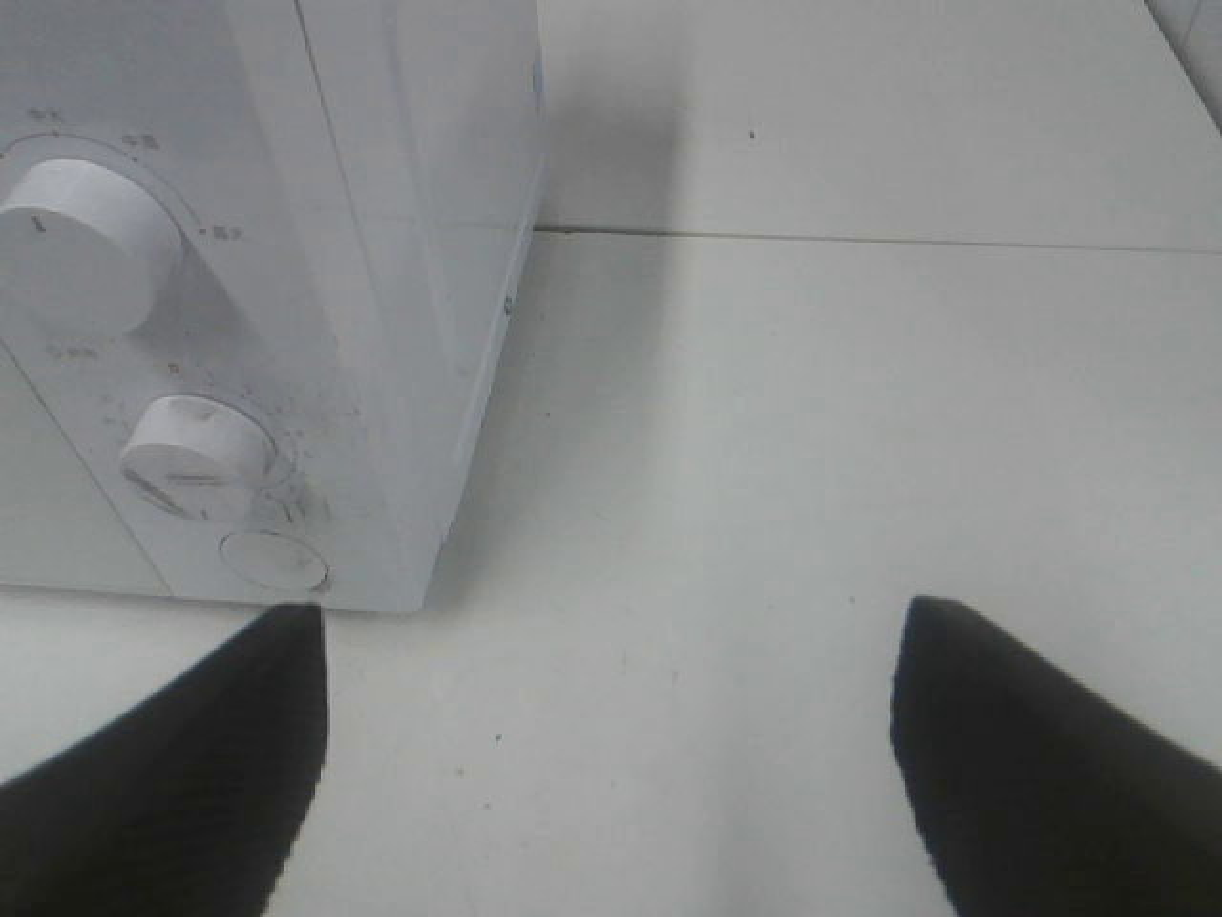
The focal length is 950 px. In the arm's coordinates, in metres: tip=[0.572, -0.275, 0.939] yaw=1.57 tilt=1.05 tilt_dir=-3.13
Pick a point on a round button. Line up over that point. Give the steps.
Round button: pixel (90, 247)
Spot straight below the gripper: below the picture
Gap right in the picture ≈ -0.110 m
Gap up in the picture ≈ 0.109 m
Picture right, in the arm's axes = (cos(yaw), sin(yaw)) = (cos(1.57), sin(1.57)) = (0.001, 1.000)
Picture up, in the arm's axes = (-sin(yaw), cos(yaw)) = (-1.000, 0.001)
Move = gap right × picture right + gap up × picture up = -0.110 × (0.001, 1.000) + 0.109 × (-1.000, 0.001) = (-0.109, -0.110) m
Goal = tip + move = (0.572, -0.275) + (-0.109, -0.110) = (0.463, -0.385) m
Distance to move = √((-0.109)² + (-0.110)²) = 0.155 m
Lined up before moving (within 0.02 m)? 0.155 ≥ 0.02, so no
